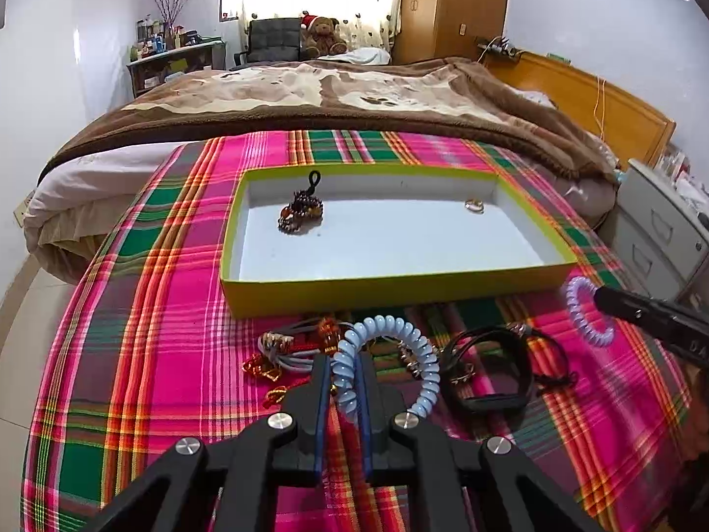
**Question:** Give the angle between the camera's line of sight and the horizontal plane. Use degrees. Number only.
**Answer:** 44

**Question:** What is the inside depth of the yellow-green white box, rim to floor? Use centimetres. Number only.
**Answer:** 3.1

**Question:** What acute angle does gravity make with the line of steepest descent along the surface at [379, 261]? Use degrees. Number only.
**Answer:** 90

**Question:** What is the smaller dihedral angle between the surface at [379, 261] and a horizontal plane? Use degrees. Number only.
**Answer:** 0

